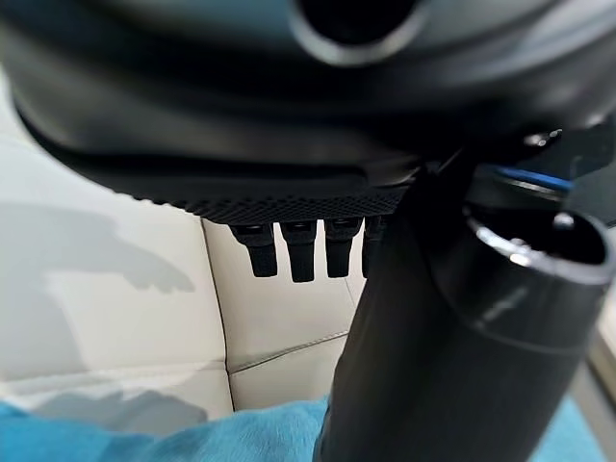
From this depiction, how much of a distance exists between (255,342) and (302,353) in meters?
0.065

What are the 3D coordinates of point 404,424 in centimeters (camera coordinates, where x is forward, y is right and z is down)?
(6.8, 1.9, 4.2)

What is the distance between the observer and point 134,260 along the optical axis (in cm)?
30.3

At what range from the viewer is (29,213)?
9.18 inches

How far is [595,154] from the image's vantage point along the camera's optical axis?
5.3 cm

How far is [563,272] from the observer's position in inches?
1.88

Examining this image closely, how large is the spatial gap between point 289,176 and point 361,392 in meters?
0.059

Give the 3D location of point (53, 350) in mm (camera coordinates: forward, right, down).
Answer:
(219, -204, 82)

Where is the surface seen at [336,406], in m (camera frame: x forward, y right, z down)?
(0.091, 0.004, 0.051)

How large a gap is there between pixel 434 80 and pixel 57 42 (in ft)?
0.189

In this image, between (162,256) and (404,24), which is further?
(162,256)

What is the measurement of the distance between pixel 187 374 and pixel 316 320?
0.159 m

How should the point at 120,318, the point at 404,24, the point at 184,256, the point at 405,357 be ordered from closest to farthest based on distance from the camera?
the point at 404,24 → the point at 405,357 → the point at 120,318 → the point at 184,256

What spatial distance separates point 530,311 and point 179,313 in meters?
0.359

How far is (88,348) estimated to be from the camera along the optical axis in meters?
0.240

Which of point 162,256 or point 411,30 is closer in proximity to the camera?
point 411,30

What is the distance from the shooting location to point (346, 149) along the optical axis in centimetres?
6.0

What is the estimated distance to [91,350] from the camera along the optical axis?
24.2 centimetres

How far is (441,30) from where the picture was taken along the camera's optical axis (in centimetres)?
4.3

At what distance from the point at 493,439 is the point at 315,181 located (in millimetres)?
67

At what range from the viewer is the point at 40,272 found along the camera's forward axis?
22.8cm

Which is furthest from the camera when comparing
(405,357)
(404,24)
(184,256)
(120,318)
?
(184,256)
